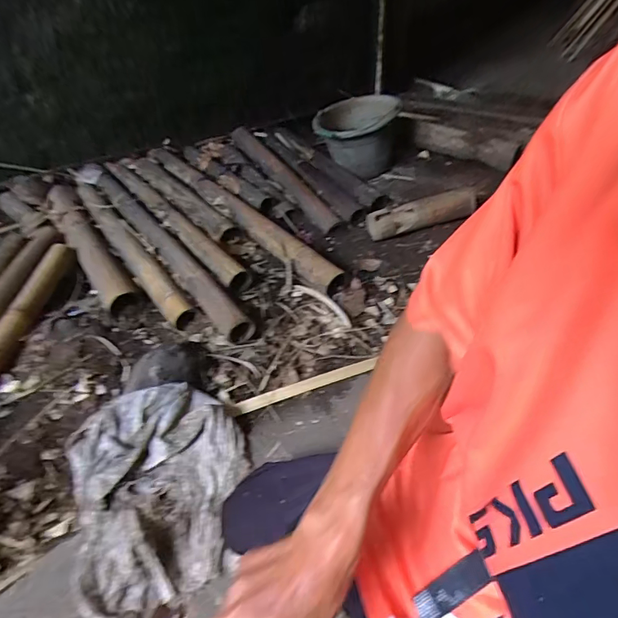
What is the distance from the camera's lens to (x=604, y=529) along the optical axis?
0.207 m

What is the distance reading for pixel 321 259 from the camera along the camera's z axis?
3.348 feet

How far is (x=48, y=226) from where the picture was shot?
115.4cm

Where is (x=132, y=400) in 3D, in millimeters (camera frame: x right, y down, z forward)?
(-312, 162, 750)

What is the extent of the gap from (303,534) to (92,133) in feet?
4.552

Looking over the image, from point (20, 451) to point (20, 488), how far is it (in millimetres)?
64

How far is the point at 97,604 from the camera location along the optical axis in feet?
1.872

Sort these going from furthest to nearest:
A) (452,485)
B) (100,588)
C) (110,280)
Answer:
(110,280), (100,588), (452,485)

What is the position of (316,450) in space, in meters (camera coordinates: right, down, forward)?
(0.013, 0.248, 0.745)

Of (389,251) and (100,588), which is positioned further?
(389,251)

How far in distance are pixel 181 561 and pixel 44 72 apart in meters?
1.255

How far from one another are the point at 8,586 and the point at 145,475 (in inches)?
9.57

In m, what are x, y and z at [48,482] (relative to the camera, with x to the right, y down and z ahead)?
(-0.471, 0.314, 0.767)

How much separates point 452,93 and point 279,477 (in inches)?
72.06

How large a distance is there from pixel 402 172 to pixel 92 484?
4.060 feet

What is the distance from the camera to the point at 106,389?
2.727 ft

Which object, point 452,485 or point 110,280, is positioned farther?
point 110,280

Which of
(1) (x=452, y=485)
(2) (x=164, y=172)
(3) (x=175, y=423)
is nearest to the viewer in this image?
(1) (x=452, y=485)

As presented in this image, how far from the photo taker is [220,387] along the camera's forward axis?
2.827 feet

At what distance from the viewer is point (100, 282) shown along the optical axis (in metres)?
1.001

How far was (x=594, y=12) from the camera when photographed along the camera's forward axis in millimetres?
2100

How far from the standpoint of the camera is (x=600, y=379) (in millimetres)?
199

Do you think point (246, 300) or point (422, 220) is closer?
point (246, 300)
